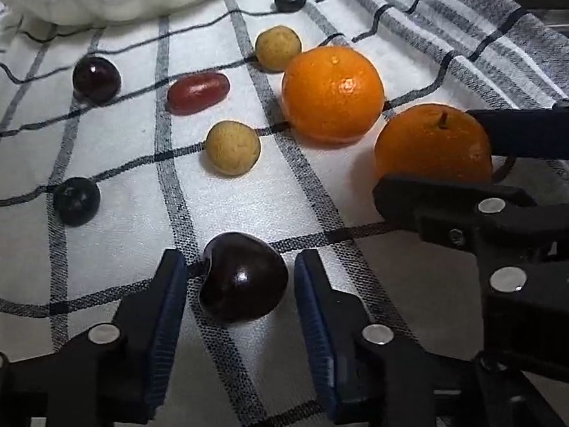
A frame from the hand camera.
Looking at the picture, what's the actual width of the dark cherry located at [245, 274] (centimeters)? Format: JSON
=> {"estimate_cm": 2.5}
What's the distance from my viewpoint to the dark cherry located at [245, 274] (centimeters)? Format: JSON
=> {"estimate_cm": 11.2}
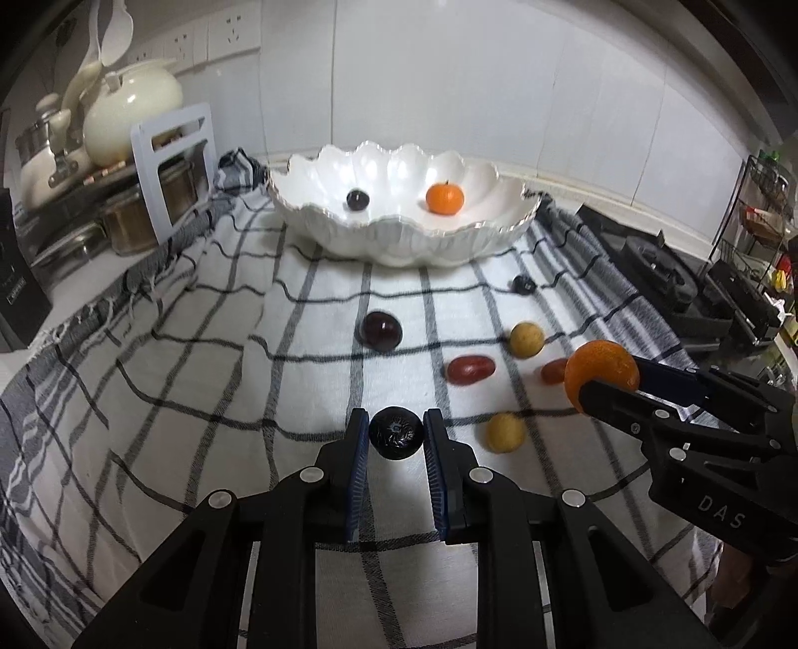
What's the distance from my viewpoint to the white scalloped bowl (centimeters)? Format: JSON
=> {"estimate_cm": 20.0}
